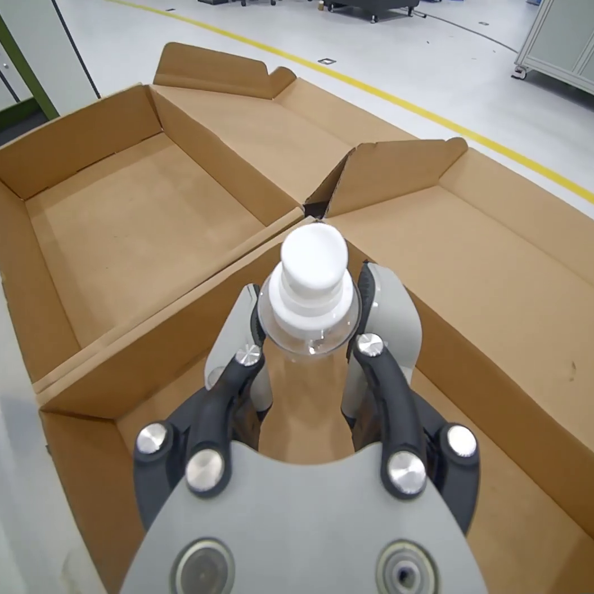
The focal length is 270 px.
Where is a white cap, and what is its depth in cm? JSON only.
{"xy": [311, 287], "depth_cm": 7.7}
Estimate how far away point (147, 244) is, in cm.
28.5
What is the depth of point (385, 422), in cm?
6.8
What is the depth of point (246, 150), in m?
0.260
